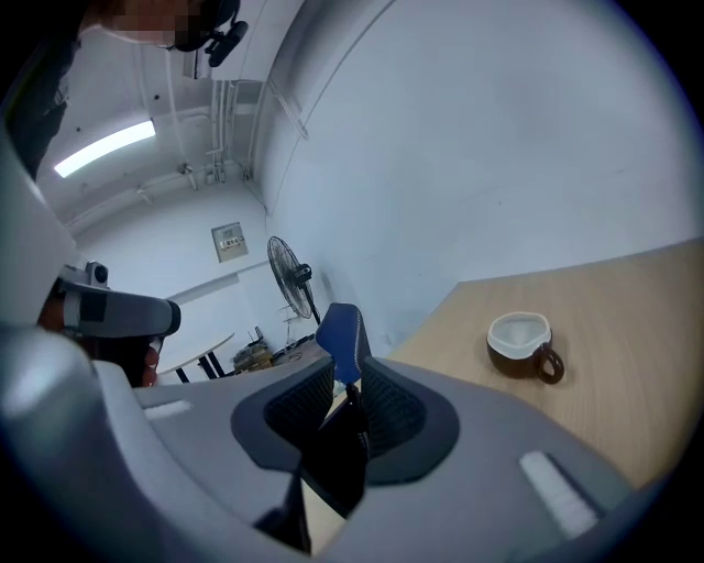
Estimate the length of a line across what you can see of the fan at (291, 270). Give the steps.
Actual size ≈ 82.1 cm
Opposite edges: (278, 237), (310, 316)
Size in the image = √((310 - 278)² + (316 - 237)²) = 85 px
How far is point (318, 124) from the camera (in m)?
0.96
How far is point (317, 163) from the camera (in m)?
1.12
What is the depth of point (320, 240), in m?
1.45
